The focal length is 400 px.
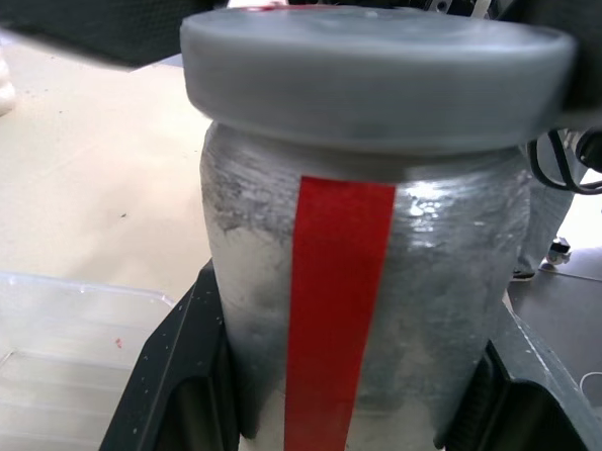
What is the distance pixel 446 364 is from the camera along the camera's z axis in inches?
2.25

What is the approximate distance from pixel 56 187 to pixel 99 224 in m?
0.078

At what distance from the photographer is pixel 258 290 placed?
0.056m

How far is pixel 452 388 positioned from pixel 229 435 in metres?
0.038

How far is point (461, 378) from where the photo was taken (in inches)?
2.38

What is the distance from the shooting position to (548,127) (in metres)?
0.056

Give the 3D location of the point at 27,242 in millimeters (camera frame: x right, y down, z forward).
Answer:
(-199, 12, 289)

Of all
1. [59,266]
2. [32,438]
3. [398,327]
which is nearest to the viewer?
[398,327]

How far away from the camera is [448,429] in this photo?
0.219 feet

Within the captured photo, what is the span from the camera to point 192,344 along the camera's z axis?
0.202 feet

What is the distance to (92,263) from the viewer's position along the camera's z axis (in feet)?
0.897

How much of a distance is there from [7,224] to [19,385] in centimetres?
16.2

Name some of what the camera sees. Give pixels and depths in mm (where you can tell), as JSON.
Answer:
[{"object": "lid", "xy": [373, 74]}, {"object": "box", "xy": [51, 373], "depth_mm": 200}]

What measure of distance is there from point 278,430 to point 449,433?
0.098 ft

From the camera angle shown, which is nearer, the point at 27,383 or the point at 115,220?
the point at 27,383

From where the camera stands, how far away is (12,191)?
34.3 cm

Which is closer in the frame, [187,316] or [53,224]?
[187,316]

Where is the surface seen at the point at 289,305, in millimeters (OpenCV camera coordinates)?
(-2, 11, 55)
